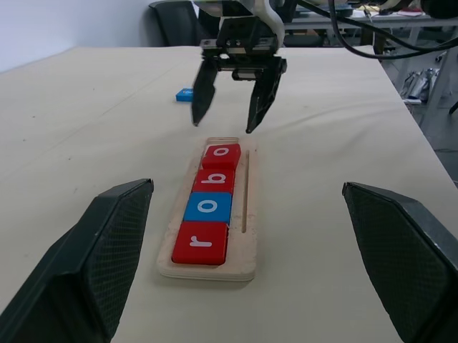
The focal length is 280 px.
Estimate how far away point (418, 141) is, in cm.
31.1
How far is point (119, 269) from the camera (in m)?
0.071
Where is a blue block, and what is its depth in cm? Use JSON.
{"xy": [207, 206], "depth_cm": 21.0}
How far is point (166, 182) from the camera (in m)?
0.260
